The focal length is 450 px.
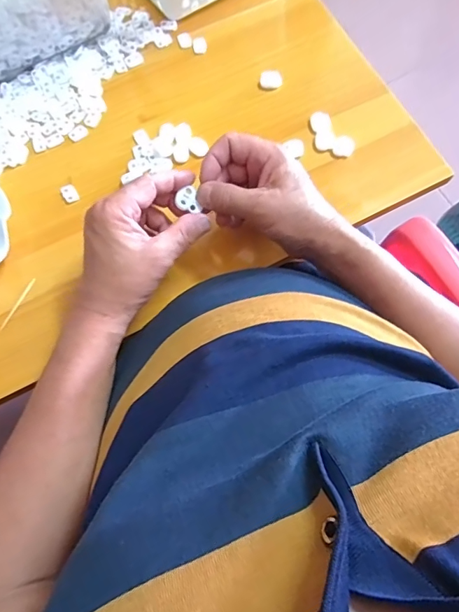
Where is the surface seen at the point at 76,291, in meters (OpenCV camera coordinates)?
(-0.125, -0.011, 0.372)

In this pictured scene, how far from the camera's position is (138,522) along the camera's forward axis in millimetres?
201

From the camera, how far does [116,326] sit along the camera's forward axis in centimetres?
36.0

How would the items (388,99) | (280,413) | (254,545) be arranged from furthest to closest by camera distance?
(388,99) > (280,413) > (254,545)

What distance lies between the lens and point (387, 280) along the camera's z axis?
37.7 centimetres

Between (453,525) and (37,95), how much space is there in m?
0.550

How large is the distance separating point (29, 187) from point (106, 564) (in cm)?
39.1

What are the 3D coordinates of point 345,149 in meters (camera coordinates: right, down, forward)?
(0.122, -0.161, 0.480)

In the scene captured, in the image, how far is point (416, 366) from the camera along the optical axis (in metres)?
0.290

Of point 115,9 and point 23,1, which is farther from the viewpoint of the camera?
point 115,9

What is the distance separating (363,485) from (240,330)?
146 mm

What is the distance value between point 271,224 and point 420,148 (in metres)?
0.229

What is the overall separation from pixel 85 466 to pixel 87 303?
126mm

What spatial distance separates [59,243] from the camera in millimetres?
457

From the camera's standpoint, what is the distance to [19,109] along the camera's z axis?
1.659 feet

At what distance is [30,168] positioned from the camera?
478 millimetres

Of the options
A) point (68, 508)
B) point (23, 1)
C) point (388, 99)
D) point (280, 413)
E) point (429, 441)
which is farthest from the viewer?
point (388, 99)

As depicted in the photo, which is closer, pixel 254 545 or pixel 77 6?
pixel 254 545

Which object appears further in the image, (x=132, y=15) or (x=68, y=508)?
(x=132, y=15)

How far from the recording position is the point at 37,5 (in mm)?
467

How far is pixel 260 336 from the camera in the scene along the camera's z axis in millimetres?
291

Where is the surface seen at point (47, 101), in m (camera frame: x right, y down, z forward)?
(-0.195, -0.218, 0.509)

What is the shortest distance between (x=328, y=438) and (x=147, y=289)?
0.207 meters
